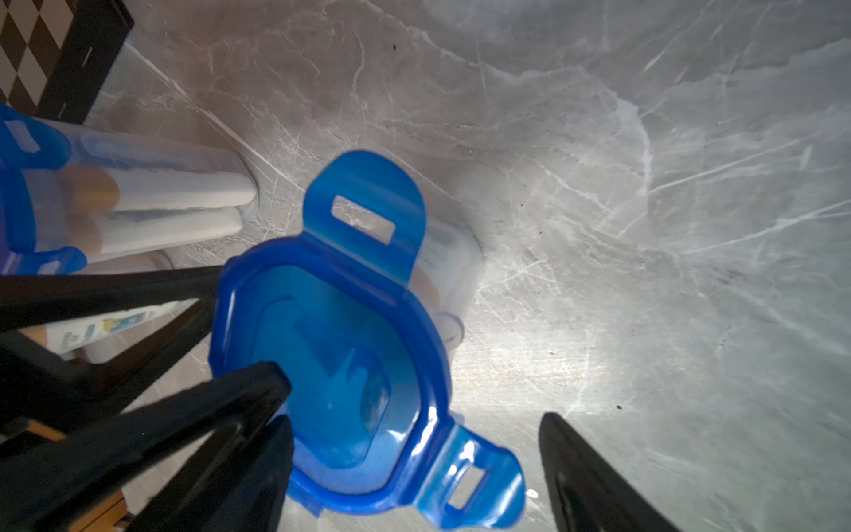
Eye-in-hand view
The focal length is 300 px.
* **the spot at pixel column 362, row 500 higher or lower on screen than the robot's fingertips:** Lower
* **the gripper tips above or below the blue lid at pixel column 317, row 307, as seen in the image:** Below
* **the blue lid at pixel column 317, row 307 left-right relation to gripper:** Left
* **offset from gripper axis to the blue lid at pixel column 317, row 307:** Left: 3cm / up: 4cm
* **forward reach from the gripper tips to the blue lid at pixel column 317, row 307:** 1cm
